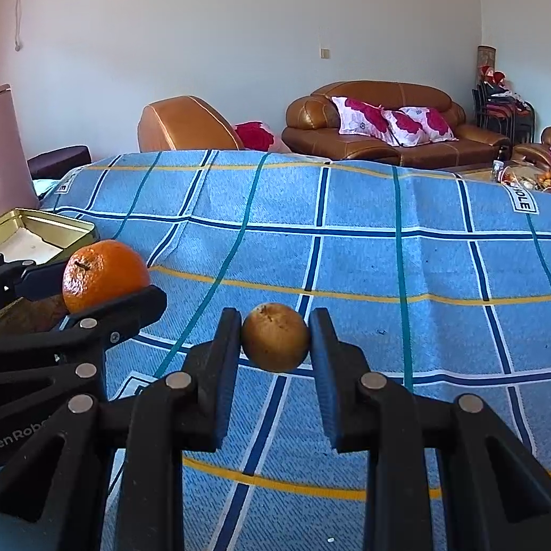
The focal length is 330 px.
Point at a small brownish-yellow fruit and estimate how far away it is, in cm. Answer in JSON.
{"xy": [275, 337], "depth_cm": 10.6}
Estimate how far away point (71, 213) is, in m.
0.388
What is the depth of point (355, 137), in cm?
209.9
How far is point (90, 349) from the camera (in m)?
0.098
